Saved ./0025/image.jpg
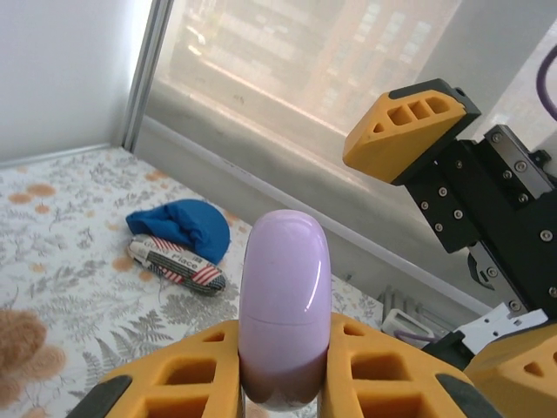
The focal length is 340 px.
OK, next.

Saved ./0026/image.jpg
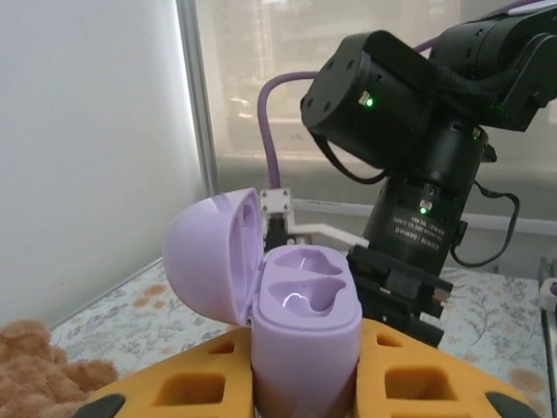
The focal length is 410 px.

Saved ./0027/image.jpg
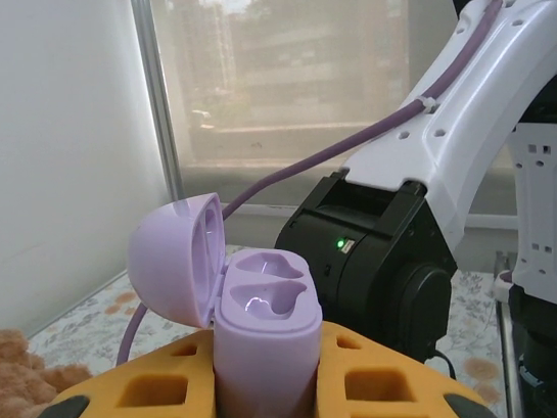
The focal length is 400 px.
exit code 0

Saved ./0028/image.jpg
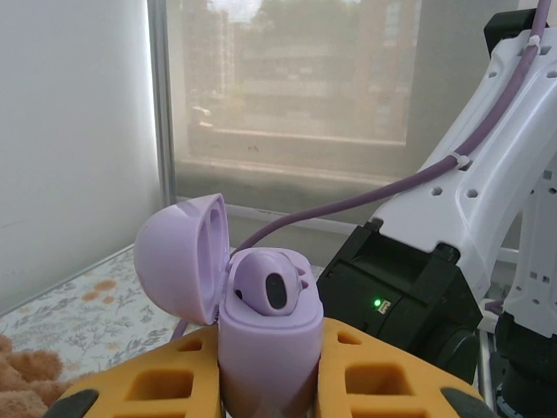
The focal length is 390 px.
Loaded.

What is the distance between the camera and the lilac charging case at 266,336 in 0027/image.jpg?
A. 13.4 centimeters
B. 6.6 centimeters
B

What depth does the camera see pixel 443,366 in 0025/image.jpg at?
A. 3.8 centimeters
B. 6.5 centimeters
B

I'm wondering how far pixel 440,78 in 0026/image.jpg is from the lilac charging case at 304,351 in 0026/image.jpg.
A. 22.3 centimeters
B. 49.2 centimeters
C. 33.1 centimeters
A

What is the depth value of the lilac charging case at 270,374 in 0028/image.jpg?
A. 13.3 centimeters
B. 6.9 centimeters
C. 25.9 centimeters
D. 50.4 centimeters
B

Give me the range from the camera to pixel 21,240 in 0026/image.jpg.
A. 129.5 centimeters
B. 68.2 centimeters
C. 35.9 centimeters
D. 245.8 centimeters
B

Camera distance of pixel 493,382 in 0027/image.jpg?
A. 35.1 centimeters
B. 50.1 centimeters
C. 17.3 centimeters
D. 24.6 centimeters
B

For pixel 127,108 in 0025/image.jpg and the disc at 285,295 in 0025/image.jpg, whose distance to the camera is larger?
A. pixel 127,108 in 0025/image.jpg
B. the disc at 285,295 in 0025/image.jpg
A

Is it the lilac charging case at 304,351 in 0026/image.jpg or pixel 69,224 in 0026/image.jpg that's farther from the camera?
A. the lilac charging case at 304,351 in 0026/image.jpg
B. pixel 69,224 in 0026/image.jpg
B

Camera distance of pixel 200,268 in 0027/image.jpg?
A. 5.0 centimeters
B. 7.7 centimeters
B

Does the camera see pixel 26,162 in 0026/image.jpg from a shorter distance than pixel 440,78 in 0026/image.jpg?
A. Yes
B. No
B

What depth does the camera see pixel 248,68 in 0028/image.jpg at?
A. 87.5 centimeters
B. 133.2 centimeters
A

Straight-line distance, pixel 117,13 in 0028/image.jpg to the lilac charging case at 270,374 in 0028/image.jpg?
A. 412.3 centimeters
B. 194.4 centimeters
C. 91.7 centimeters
C

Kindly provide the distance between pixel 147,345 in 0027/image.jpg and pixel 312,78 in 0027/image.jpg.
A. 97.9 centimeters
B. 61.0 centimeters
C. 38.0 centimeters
B

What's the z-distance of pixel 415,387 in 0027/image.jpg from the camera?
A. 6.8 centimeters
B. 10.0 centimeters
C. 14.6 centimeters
A

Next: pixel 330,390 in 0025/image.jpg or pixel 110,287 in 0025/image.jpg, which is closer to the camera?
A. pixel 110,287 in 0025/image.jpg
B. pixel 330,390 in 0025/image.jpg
B

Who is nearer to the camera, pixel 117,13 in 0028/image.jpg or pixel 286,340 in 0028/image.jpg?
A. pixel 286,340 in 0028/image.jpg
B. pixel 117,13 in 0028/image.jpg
A

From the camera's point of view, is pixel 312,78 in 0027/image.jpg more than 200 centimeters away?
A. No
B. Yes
A

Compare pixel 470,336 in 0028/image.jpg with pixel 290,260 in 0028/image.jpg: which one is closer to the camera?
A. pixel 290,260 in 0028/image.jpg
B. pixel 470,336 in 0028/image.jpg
A

